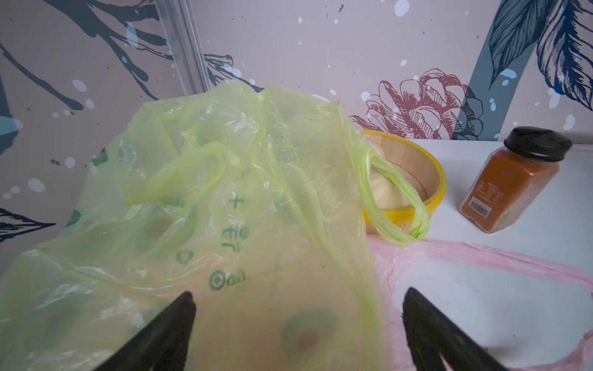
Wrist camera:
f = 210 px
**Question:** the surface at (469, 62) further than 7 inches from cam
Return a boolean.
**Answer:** True

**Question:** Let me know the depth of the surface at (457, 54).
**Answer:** 14.9 inches

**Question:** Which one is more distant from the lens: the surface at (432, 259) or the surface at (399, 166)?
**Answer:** The surface at (399, 166)

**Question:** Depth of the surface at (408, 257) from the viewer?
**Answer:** 8.8 inches

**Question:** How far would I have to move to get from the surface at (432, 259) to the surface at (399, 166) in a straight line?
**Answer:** 4.7 inches

